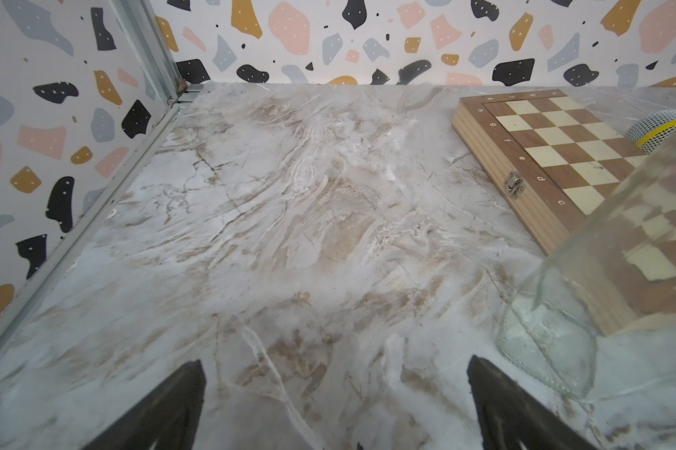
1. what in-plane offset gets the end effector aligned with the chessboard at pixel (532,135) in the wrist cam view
7.3 inches to the right and 1.7 inches up.
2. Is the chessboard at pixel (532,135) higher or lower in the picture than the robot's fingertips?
Higher.
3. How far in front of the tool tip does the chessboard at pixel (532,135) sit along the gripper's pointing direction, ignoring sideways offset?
7.8 inches.
